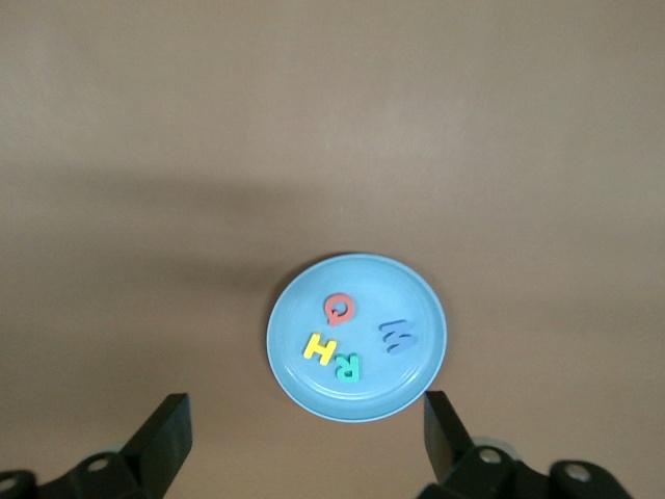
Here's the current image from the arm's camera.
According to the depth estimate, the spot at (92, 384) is 46.4 cm from the camera.
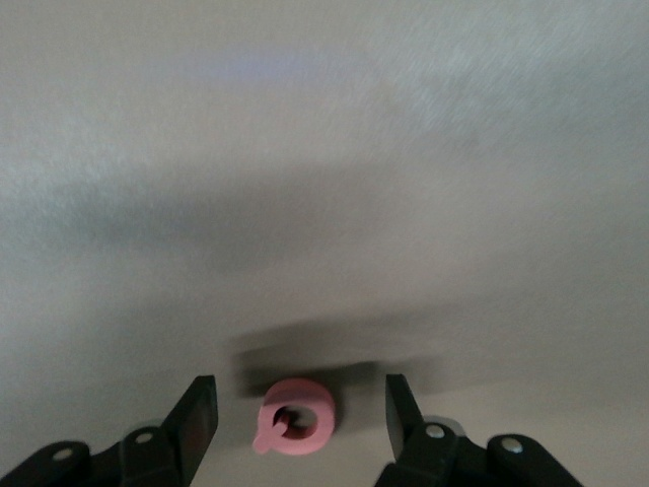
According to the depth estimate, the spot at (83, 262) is 15.4 cm from the camera.
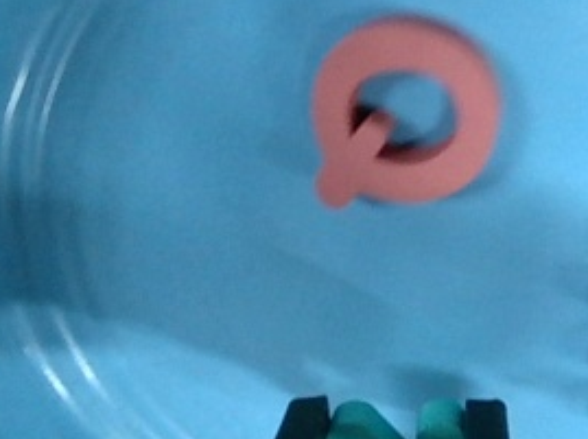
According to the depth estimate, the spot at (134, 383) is 19.0 cm from the camera.
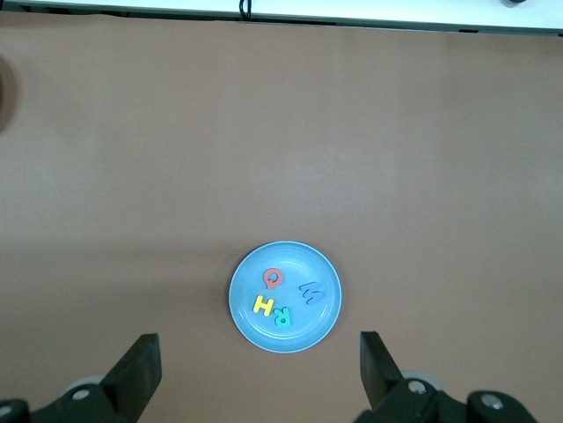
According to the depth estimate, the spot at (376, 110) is 61.7 cm from the camera.
